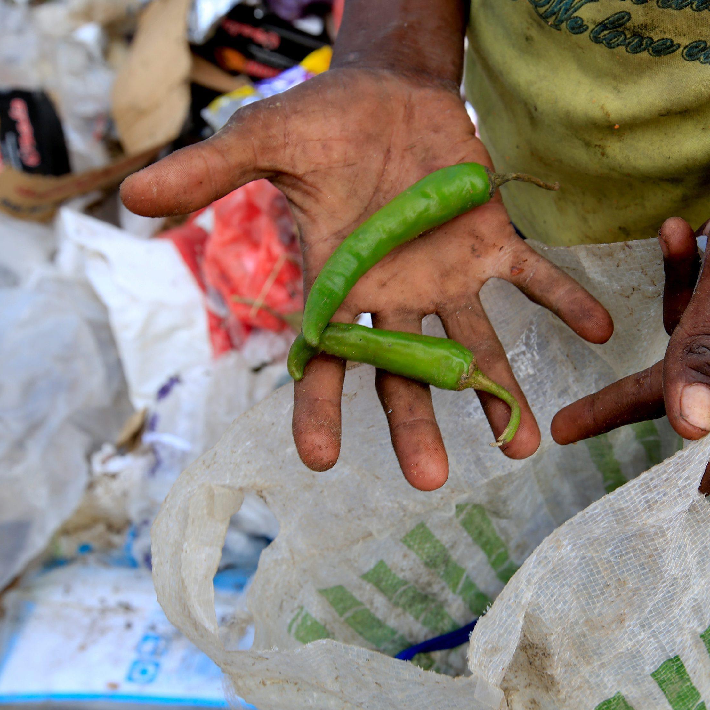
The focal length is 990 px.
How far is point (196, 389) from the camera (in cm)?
69.4
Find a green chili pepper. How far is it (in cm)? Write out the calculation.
Location: (399, 229)
Opposite edges: (302, 317), (522, 173)
Span in pixels = √((522 - 302)² + (317 - 173)²) = 263 px
True span ≈ 10.2 cm
Depth = focal length × true span / span in pixels = 990 × 10.2 / 263 = 38.4 cm
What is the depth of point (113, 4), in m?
0.89
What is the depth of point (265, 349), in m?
0.73
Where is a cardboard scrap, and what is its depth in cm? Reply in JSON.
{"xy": [56, 188], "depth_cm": 74.8}
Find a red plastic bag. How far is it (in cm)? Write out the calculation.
Location: (243, 263)
Opposite edges: (241, 187), (243, 342)
Span in pixels = √((243 - 241)² + (342 - 187)²) = 155 px
True span ≈ 11.4 cm
Depth = focal length × true span / span in pixels = 990 × 11.4 / 155 = 72.8 cm
